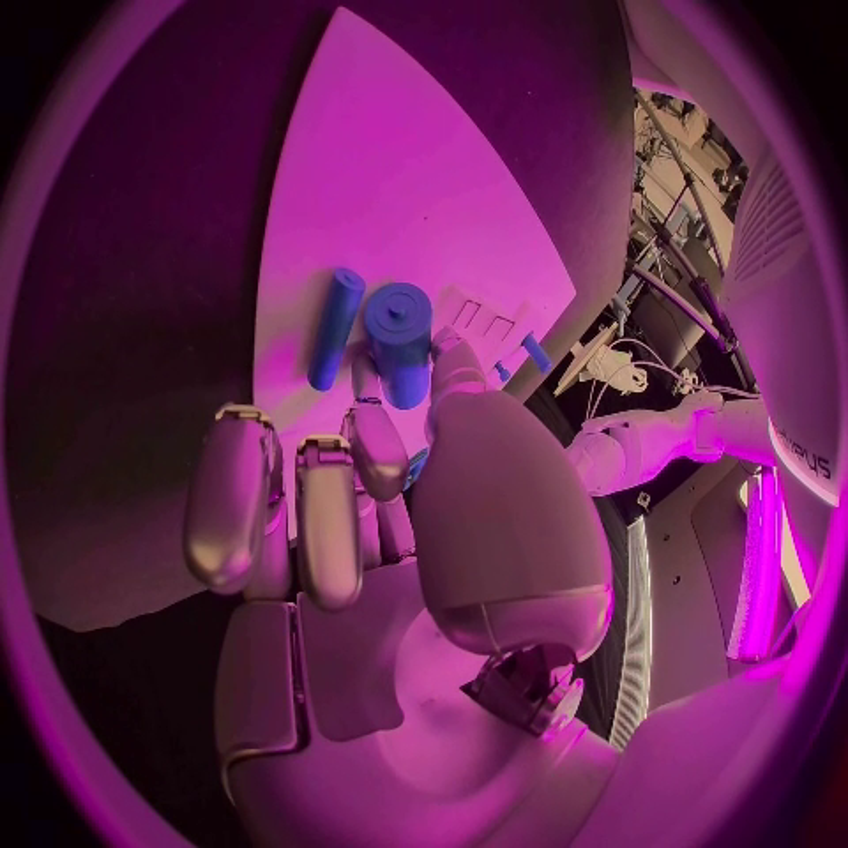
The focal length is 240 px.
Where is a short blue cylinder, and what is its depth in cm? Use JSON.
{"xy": [343, 301], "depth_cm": 8.7}
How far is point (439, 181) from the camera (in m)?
0.08
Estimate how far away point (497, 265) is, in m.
0.15
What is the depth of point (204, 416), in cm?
9.4
